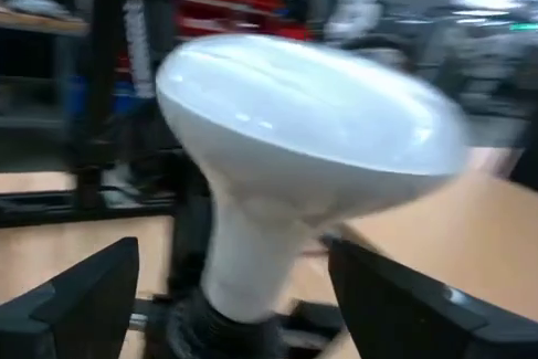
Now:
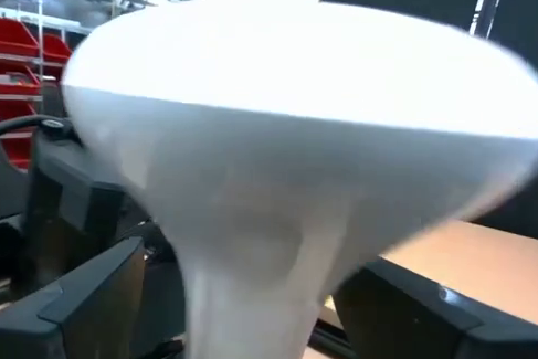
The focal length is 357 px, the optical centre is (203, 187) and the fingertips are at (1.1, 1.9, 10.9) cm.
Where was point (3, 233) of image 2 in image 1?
[172, 160]
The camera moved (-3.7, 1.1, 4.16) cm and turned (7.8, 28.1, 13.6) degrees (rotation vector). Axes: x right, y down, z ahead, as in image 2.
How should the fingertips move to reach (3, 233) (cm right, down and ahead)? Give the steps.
Match in image 1: (172, 160)
Lens distortion: small, but the parallax is too slight for a reliable depth
Depth by eye ≈ 19.0 cm
Right of the camera ≈ -10.8 cm
Down from the camera ≈ 2.5 cm
Offset = (right, down, depth) - fingertips = (-10.8, 2.5, 19.0) - (1.1, 1.9, 10.9) = (-11.9, 0.6, 8.1) cm
Is that point where the fingertips would close? no
